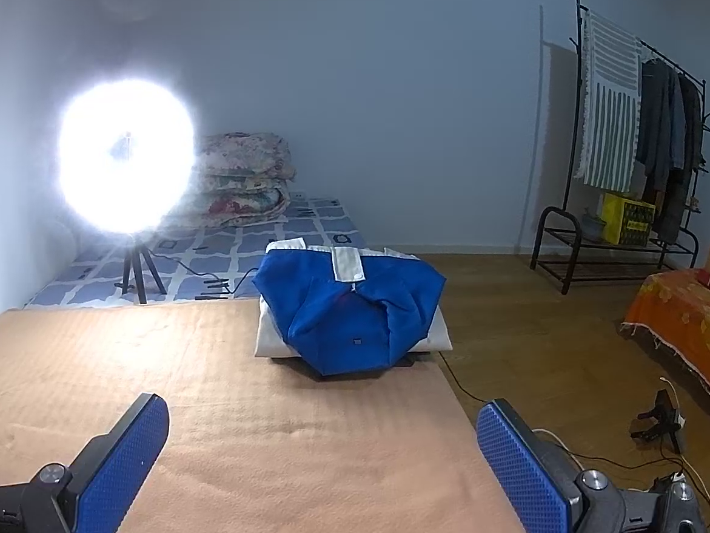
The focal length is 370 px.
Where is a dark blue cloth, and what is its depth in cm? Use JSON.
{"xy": [342, 326], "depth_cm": 51.3}
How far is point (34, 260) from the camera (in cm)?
81.9
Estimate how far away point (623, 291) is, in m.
1.564
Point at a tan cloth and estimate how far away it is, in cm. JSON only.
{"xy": [348, 513], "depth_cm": 33.0}
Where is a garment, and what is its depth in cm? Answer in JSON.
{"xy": [601, 66], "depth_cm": 124.1}
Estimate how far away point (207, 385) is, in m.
0.518
